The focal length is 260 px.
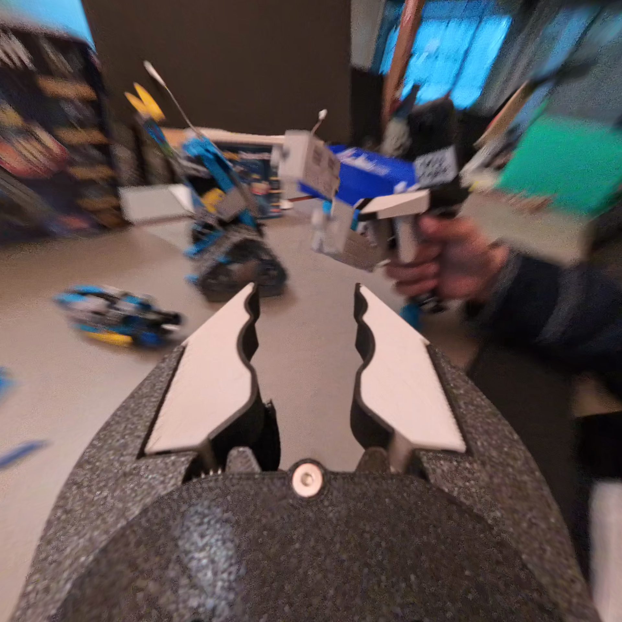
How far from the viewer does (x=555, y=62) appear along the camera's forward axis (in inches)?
170.22

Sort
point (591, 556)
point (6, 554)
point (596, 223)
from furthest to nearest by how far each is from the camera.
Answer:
1. point (596, 223)
2. point (591, 556)
3. point (6, 554)

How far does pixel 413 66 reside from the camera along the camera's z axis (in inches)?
192.46

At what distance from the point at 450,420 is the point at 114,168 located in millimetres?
491

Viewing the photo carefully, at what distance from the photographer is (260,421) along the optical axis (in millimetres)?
78

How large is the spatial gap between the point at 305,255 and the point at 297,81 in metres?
0.33

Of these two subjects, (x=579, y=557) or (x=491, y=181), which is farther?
(x=491, y=181)

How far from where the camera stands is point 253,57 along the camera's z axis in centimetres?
42.7

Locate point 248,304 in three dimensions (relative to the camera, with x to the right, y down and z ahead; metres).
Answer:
(-0.028, -0.003, 0.116)

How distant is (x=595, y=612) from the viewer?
4.0 centimetres

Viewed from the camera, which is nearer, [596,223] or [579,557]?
[579,557]

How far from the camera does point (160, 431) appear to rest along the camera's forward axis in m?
0.06

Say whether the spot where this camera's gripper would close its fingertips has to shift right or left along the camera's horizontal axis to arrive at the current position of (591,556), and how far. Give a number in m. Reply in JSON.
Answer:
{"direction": "right", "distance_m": 0.223}

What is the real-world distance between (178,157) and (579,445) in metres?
0.51

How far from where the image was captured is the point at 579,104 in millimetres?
4609

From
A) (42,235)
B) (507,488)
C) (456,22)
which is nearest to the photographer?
(507,488)

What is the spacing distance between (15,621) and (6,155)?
43.8 centimetres

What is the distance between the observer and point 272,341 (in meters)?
0.28

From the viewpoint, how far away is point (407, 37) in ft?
10.98

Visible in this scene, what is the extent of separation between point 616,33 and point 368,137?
19.115 feet

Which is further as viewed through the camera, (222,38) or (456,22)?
(456,22)

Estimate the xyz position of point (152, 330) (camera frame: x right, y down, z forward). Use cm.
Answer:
(-14.1, 1.7, 23.1)

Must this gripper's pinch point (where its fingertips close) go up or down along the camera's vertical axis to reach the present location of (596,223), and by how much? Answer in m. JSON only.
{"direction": "up", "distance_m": 0.295}

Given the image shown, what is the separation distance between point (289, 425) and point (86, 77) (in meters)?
0.44

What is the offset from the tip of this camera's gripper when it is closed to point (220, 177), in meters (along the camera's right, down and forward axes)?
(-0.096, -0.126, 0.122)

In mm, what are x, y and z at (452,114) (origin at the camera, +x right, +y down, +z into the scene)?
(134, -186, 247)

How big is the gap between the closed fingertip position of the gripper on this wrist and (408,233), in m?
0.13
